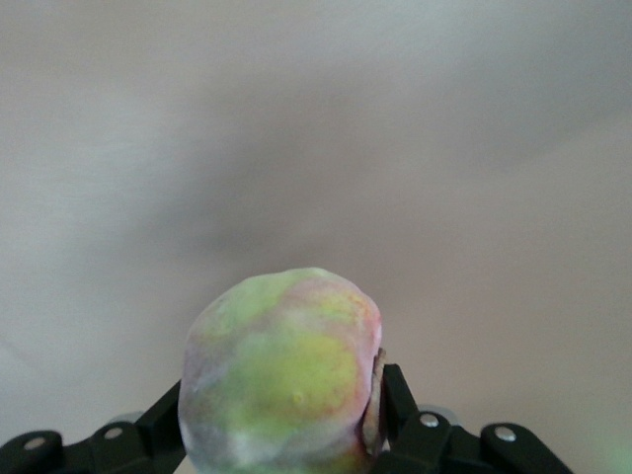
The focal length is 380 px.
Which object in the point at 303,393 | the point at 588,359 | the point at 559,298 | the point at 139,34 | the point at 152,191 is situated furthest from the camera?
the point at 588,359

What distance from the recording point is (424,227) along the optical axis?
34.0cm

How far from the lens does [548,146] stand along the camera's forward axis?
0.997 ft

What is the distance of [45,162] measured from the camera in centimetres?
33.0

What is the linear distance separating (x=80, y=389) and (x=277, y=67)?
429 millimetres

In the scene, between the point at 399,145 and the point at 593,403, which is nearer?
the point at 399,145

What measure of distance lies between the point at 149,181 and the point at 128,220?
0.047 m

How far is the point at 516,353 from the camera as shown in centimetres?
39.6

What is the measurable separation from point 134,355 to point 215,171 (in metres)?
0.238

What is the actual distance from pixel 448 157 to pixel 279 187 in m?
0.143

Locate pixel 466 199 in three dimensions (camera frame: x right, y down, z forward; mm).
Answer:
(127, -33, 327)

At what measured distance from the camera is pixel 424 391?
42.6cm

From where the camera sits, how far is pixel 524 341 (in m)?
0.389

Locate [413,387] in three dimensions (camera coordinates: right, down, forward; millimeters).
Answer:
(106, 166, 424)

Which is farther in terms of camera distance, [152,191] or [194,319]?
[194,319]

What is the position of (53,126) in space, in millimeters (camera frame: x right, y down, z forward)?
(-221, -93, 316)

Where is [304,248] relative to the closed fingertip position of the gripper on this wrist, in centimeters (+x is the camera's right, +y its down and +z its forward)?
(-0.2, -5.1, 19.1)

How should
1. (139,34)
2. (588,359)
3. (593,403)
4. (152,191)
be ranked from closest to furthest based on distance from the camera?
(139,34) < (152,191) < (588,359) < (593,403)

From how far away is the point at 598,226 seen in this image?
1.085 ft

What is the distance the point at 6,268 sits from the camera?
380mm

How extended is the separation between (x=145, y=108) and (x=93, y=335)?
0.845 ft

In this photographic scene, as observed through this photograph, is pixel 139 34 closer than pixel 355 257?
Yes

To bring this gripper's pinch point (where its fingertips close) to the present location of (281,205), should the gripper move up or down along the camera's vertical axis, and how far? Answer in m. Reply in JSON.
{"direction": "up", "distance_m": 0.088}

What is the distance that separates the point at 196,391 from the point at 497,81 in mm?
293

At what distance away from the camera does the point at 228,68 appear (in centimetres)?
29.1

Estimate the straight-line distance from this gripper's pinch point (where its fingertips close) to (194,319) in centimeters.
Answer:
26.0

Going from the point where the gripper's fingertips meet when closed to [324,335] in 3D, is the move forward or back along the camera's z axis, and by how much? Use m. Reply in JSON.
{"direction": "back", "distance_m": 0.047}
